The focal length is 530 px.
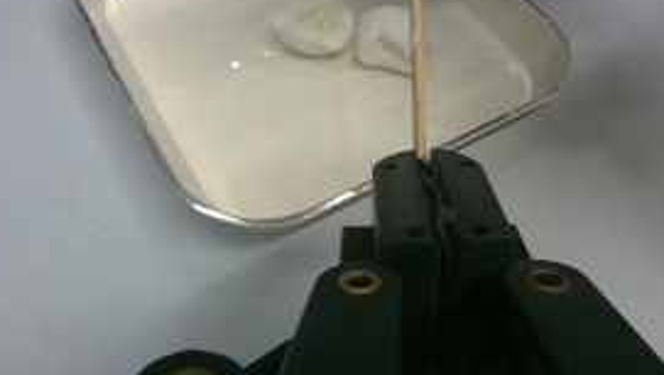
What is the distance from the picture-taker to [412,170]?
0.328 feet

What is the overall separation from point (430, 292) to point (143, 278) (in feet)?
0.343

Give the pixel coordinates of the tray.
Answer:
[258,209]

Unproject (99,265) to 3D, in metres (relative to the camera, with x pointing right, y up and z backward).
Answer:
(-0.067, -0.022, -0.158)

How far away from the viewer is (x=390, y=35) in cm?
18.6

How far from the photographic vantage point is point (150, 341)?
0.482 feet

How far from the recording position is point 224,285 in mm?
156

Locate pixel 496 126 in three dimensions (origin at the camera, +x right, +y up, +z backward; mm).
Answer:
(56, 21, -176)

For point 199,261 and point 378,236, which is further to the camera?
point 199,261

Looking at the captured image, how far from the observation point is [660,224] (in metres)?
0.175

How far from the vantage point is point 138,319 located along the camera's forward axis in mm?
150

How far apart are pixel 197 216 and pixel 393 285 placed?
0.355ft

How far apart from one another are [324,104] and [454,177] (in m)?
0.104

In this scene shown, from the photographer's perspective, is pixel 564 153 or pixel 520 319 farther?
pixel 564 153

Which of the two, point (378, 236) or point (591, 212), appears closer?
point (378, 236)

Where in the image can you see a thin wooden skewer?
[417,33]

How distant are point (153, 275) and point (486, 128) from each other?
0.366 feet

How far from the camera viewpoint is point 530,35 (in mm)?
204

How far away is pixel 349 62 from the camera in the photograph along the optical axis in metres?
0.203
